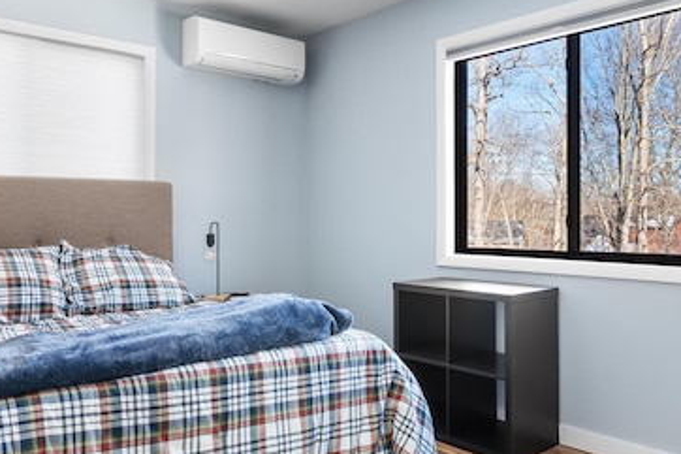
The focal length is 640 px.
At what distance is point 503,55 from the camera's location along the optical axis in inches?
132

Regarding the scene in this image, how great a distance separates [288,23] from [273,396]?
295cm

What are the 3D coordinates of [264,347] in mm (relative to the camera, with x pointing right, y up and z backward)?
(-230, -373, -1983)

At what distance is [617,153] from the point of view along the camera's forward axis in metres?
2.83

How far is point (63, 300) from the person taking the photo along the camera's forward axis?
295 centimetres

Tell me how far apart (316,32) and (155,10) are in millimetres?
1072

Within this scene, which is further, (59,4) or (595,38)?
(59,4)

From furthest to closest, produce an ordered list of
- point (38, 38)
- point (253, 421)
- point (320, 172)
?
point (320, 172) → point (38, 38) → point (253, 421)

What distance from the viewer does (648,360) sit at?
2.58m

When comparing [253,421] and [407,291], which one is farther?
[407,291]

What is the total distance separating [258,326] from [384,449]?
0.63m

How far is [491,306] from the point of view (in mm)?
3144

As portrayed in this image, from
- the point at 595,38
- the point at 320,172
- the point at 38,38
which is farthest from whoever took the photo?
the point at 320,172

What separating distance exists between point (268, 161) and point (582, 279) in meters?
2.26

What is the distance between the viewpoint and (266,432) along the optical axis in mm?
1876

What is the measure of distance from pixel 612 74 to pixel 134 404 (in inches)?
96.2

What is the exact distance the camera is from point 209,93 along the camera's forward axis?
13.2ft

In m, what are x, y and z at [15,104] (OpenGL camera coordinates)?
(-1.65, 0.62, -3.44)

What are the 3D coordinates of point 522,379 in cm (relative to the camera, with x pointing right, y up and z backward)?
(81, -68, -274)

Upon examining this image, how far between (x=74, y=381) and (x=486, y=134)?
2480 millimetres

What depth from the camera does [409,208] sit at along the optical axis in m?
3.68

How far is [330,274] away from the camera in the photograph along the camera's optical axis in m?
4.26

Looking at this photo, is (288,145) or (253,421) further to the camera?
(288,145)
